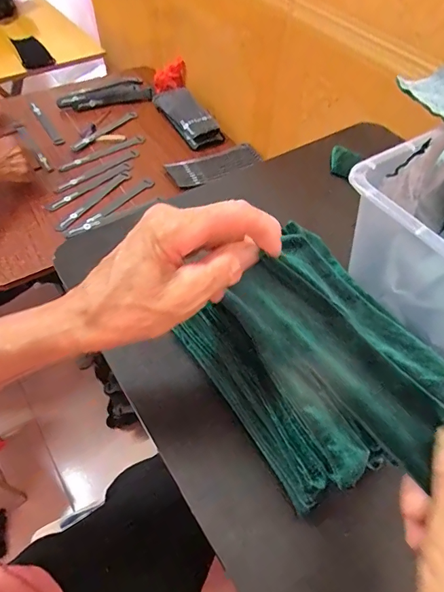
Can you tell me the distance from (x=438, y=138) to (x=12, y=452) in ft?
3.73

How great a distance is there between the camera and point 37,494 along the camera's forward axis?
1021 mm

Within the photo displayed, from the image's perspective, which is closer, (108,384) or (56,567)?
(56,567)

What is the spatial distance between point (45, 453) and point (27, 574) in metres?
0.75

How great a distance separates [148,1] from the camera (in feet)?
3.83

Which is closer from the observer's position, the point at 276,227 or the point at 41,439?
the point at 276,227

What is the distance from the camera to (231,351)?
32.2 cm

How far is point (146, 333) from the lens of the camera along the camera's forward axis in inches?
8.93

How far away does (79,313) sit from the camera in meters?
0.22

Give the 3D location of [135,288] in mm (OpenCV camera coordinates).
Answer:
(-46, -4, 217)

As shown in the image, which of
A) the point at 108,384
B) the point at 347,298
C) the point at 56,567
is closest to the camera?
the point at 347,298

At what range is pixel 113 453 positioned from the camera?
1.09 meters

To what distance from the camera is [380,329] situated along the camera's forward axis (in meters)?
0.30

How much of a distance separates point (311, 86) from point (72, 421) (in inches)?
38.83

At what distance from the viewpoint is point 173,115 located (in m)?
0.98

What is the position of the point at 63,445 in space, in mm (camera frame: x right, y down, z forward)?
(-420, 397, 1083)

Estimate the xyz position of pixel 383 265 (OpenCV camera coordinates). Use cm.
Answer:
(13.7, -2.6, 34.6)

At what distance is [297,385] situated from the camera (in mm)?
271

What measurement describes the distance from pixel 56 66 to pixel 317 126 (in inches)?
37.34

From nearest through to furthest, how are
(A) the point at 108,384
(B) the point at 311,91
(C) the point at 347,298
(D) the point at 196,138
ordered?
1. (C) the point at 347,298
2. (B) the point at 311,91
3. (D) the point at 196,138
4. (A) the point at 108,384

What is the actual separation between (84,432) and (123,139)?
758mm

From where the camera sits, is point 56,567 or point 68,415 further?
point 68,415

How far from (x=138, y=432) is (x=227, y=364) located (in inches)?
34.00
